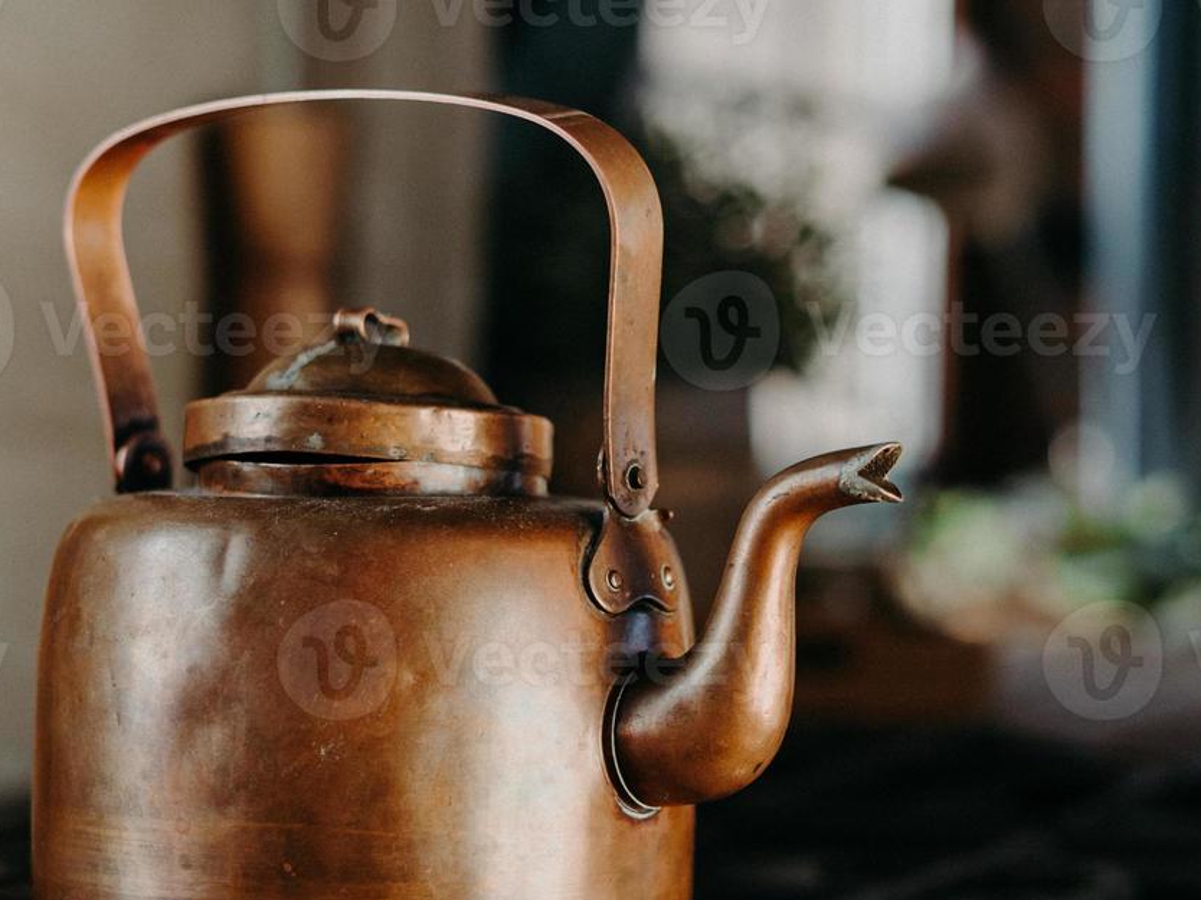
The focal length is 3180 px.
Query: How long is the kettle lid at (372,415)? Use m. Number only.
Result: 0.105
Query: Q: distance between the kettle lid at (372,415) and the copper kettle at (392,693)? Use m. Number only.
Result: 0.086
